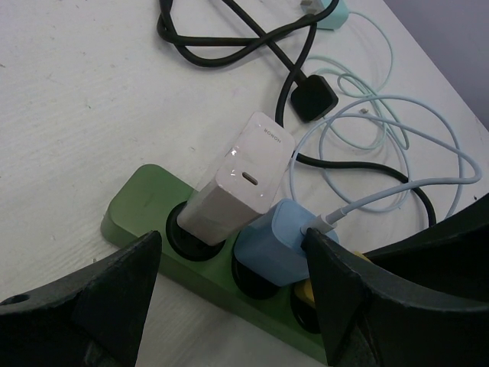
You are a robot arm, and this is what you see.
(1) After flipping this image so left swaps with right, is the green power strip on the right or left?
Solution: Right.
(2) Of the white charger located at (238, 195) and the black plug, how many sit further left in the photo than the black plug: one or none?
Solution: One.
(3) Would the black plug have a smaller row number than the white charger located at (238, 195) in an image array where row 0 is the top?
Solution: Yes.
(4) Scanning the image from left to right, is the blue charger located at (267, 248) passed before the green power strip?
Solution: No.
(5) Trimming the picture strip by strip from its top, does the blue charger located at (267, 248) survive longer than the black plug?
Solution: Yes.
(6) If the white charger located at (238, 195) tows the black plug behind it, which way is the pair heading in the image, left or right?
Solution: Left.
